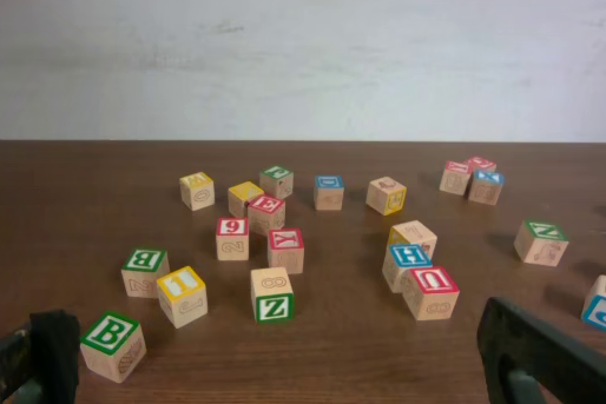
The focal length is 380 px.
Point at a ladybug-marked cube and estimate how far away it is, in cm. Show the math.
Position in the image: (113, 344)
Endpoints: (93, 370), (134, 320)
Size in pixels = √((134 − 93)² + (370 − 320)²) = 65 px
Physical size ≈ 4.3 cm
Depth = focal length × physical size / size in pixels = 380 × 4.3 / 65 = 25.1 cm
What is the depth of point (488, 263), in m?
0.374
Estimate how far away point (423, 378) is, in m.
0.266
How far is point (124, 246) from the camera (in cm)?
38.9
